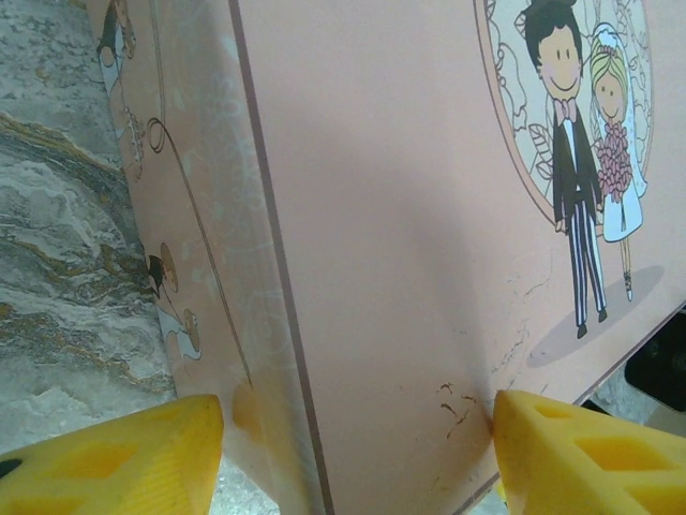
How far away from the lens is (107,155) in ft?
0.40

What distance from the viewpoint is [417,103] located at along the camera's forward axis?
82mm

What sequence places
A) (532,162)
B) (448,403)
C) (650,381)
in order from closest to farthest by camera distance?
(448,403) < (532,162) < (650,381)

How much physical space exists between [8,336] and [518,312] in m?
0.13

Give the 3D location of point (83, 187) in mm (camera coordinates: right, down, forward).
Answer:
(-75, -20, 118)

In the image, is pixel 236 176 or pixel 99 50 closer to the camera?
pixel 236 176

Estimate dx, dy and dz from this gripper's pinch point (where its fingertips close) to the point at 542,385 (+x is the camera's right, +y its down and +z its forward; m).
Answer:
(0.049, -0.002, 0.015)

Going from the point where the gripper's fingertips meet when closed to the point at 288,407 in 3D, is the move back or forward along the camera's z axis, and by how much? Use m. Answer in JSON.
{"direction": "back", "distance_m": 0.026}

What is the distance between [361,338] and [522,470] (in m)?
0.04

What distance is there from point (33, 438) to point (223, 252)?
0.09 metres

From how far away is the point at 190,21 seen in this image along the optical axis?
6.6 centimetres

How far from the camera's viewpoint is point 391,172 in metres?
0.08

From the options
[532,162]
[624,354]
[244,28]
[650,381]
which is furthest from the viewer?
[650,381]

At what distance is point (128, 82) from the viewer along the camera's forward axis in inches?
3.97

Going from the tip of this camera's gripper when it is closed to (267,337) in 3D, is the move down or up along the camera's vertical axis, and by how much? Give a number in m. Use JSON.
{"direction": "up", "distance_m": 0.022}

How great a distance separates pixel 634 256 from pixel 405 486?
0.12 meters

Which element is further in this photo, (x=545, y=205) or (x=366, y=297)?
(x=545, y=205)

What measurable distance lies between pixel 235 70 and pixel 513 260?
0.07 meters

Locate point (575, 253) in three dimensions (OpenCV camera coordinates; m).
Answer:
(0.065, -0.001, 0.119)

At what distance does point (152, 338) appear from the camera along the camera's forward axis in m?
0.13

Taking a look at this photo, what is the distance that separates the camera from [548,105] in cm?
11.1

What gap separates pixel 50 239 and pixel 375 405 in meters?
0.10

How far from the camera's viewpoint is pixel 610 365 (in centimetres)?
13.3

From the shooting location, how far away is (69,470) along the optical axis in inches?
2.59

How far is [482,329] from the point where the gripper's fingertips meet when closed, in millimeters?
34

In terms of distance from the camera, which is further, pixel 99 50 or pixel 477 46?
pixel 99 50

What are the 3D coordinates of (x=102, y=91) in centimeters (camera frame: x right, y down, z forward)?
(-7.2, -4.9, 12.2)
